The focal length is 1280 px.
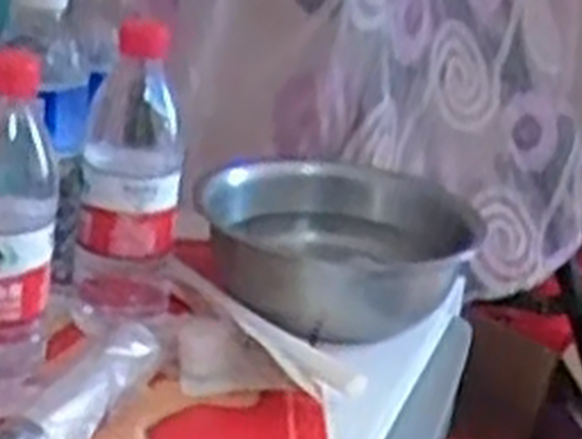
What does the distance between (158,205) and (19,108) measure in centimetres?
14.9

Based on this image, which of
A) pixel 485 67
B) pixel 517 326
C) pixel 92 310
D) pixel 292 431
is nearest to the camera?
pixel 292 431

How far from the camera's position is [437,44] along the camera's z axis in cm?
111.0

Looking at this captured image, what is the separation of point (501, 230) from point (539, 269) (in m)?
0.058

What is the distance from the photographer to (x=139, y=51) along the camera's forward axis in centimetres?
81.3

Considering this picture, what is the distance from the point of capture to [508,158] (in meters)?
1.218

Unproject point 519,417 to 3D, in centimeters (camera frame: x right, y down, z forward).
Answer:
(31.8, 27.5, 179.3)

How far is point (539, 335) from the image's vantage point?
1718mm

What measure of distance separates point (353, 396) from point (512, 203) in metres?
0.481

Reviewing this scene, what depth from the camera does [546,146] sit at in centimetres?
124.1

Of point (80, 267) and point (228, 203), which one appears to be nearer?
point (80, 267)

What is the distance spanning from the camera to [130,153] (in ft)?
2.668

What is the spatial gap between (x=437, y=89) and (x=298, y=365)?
42.3cm

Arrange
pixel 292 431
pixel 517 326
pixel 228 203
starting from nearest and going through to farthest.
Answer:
pixel 292 431 → pixel 228 203 → pixel 517 326

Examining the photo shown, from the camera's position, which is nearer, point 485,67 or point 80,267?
point 80,267

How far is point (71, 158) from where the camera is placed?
2.656 feet

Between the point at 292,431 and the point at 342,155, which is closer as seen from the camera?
the point at 292,431

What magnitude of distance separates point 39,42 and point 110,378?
9.18 inches

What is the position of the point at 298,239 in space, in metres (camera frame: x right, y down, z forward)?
(0.006, 0.015, 0.950)

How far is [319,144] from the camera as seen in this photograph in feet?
3.246

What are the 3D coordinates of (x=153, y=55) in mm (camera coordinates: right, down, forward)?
(-87, -103, 807)

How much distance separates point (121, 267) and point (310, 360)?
134mm

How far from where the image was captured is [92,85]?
0.832 meters
